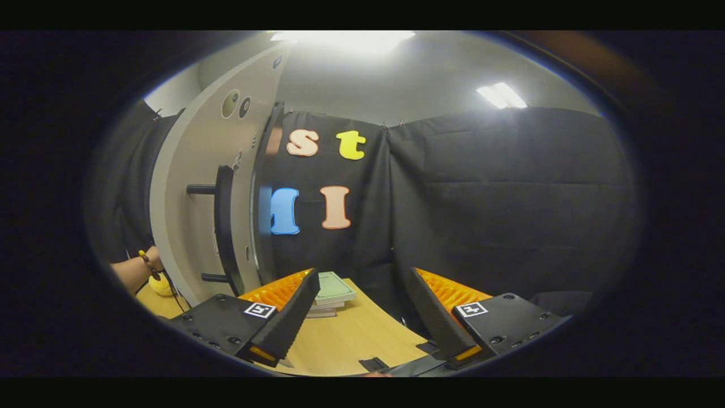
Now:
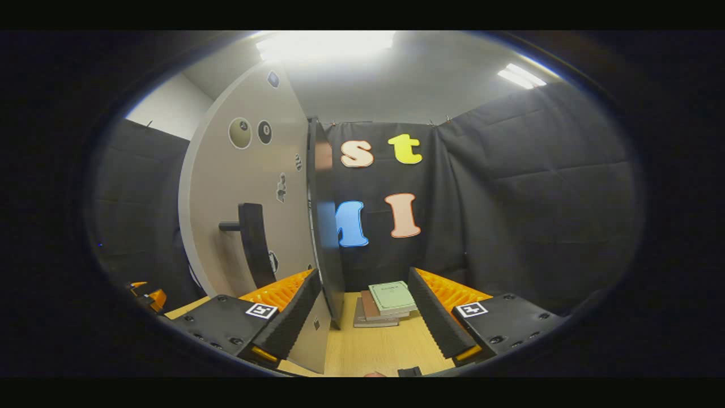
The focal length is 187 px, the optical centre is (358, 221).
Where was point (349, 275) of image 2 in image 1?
[278, 262]
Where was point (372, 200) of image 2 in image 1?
[308, 189]
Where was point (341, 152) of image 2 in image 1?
[288, 139]
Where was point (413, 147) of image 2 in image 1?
[359, 144]
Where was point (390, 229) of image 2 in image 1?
[321, 220]
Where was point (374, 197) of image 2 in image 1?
[310, 187]
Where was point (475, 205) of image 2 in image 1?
[406, 206]
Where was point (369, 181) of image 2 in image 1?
[308, 171]
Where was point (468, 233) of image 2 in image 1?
[396, 230]
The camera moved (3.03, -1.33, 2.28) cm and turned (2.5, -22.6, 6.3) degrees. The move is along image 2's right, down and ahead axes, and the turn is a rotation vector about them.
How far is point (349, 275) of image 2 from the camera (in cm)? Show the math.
Same point in image 1: (278, 262)
Lens distortion: too large to triangulate
Estimated depth: about 96.7 cm
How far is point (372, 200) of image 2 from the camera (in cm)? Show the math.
Same point in image 1: (308, 189)
Lens distortion: small
Corrected for the turn = (308, 189) rotated by (-2.5, 22.6, -6.3) degrees = (380, 200)
Shift in x = 380 - 372 = 8 px, too small to triangulate
Estimated depth: about 94.5 cm
